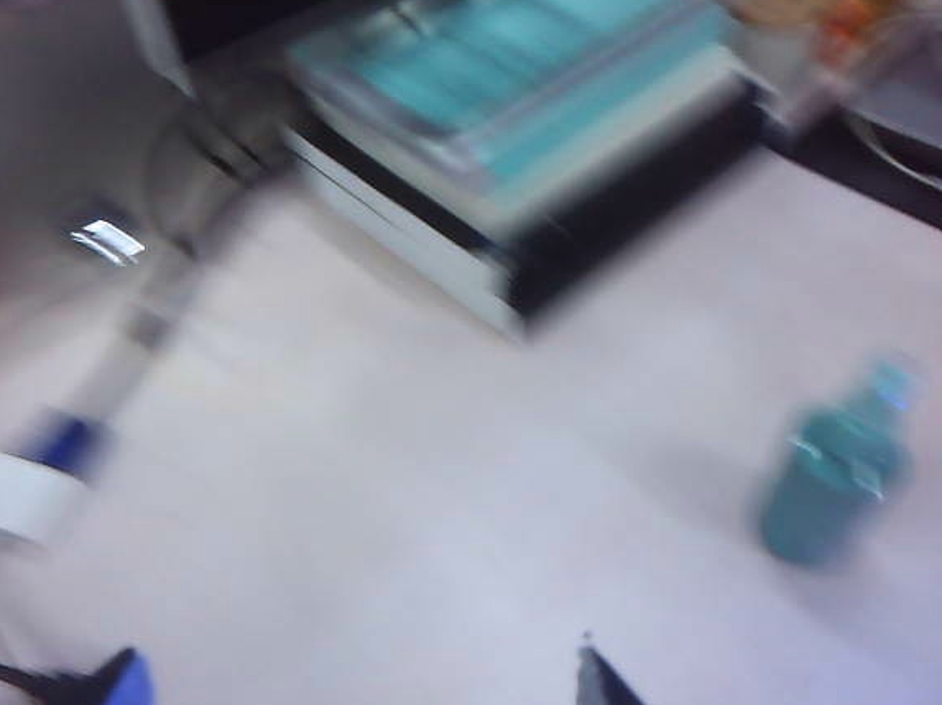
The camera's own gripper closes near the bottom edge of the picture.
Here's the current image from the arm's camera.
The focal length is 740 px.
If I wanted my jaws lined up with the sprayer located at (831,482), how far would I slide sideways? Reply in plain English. It comes to 17.7 centimetres to the right.
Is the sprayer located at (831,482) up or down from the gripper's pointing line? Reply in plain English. It's down in the gripper's frame.
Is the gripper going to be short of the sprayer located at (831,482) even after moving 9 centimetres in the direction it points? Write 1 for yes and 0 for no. 1
